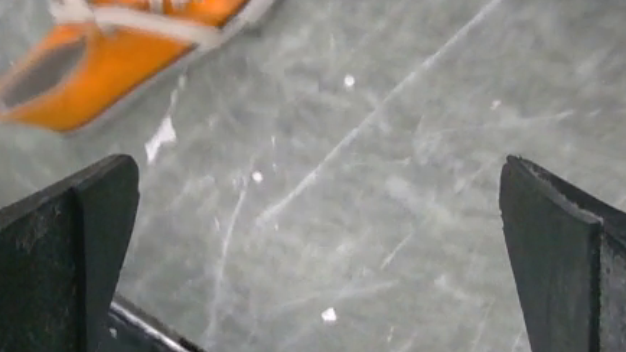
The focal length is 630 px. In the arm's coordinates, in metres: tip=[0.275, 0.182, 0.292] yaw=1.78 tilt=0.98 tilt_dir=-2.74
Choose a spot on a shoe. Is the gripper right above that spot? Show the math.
Shoe: at (150, 10)
Where the gripper would land: (446, 152)
Error right in the picture ≈ -0.189 m
Error up in the picture ≈ 0.094 m
Picture right, in the arm's axes = (cos(yaw), sin(yaw)) = (cos(1.78), sin(1.78)) = (-0.208, 0.978)
Picture up, in the arm's axes = (-sin(yaw), cos(yaw)) = (-0.978, -0.208)
Move = error right * picture right + error up * picture up = -0.189 * (-0.208, 0.978) + 0.094 * (-0.978, -0.208) = (-0.053, -0.204) m
New position = tip + move = (0.275, 0.182) + (-0.053, -0.204) = (0.222, -0.022) m
Distance to move = sqrt((-0.053)^2 + (-0.204)^2) = 0.211 m
Lined up (within 0.02 m)? 0.211 >= 0.02, so no
